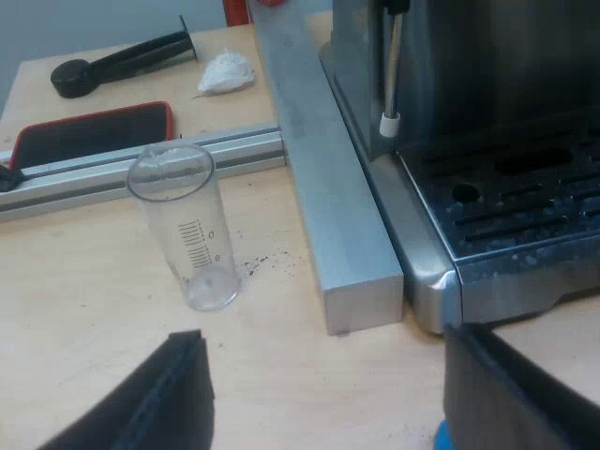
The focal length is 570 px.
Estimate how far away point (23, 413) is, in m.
0.36
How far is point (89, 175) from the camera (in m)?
0.48
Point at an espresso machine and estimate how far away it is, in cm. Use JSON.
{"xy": [487, 141], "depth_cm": 41.6}
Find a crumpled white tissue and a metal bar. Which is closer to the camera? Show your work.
Crumpled white tissue: at (225, 72), depth: about 59.0 cm
Metal bar: at (328, 187), depth: about 40.2 cm
Compare the depths: 40.2 < 59.0
Closer: metal bar
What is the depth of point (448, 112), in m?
0.41
